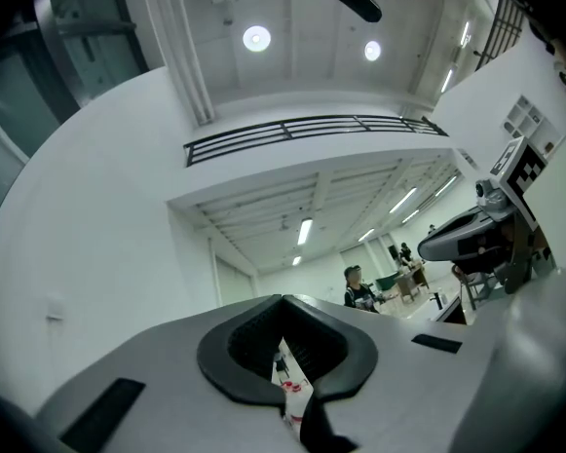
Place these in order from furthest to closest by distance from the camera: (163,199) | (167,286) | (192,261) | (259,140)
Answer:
(259,140), (192,261), (163,199), (167,286)

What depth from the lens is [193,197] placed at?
56.98 inches

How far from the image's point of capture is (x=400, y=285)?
3.151 metres

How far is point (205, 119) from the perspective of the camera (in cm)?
253.6

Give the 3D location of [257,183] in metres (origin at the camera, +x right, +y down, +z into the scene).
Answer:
(-0.284, -0.484, 1.601)

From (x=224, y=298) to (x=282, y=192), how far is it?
87.52 inches

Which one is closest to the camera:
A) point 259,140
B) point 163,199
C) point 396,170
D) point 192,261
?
point 163,199

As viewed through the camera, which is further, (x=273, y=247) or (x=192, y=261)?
(x=273, y=247)

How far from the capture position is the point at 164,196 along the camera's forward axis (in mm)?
1308

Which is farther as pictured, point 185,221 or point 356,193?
point 356,193

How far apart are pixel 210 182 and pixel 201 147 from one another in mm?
1144

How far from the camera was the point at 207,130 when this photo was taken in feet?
8.301

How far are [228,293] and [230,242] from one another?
1132 mm

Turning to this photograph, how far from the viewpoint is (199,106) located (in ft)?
7.278

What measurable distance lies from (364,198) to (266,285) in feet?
16.064

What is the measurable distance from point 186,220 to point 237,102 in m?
2.716

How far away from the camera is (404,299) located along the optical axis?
309.6 centimetres

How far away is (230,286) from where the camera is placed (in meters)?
3.113

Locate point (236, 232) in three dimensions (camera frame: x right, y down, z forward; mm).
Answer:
(-960, 122, 2932)

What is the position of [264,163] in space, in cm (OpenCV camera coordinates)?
(-20.0, -69.5, 152.2)

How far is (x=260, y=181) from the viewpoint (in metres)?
1.591

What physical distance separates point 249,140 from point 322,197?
4.908 feet

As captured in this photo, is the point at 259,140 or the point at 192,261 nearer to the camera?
the point at 192,261
